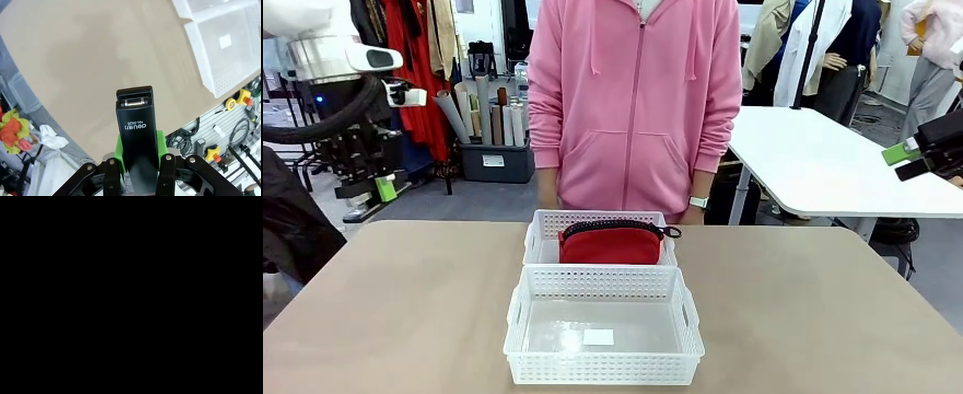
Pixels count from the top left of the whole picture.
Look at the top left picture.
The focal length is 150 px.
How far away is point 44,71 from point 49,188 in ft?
4.45

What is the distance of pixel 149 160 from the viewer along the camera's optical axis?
0.12m

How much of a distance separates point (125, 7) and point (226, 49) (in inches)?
12.91

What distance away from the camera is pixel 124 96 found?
11.4cm

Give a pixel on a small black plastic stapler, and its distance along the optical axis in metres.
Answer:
(135, 122), 0.107 metres

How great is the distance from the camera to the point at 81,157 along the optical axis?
1.56 meters

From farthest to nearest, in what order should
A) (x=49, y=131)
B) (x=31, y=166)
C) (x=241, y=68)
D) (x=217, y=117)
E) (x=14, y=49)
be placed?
(x=31, y=166)
(x=49, y=131)
(x=217, y=117)
(x=241, y=68)
(x=14, y=49)

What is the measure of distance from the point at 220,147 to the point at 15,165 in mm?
2381

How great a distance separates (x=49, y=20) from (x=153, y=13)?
0.818ft

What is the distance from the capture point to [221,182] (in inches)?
2.74

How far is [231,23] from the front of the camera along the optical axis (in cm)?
34.2

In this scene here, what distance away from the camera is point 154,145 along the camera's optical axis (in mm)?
112

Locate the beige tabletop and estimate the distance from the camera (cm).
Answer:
(81, 61), 33.7 cm

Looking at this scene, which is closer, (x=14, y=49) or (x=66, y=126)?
(x=14, y=49)

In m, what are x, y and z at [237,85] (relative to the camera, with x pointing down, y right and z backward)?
(-0.056, 0.397, -0.452)

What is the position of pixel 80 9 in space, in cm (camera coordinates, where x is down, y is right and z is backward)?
(-20.9, -11.7, -28.1)

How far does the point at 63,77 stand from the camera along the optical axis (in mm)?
345

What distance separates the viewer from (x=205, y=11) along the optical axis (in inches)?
12.56

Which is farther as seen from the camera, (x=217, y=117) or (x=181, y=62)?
(x=217, y=117)
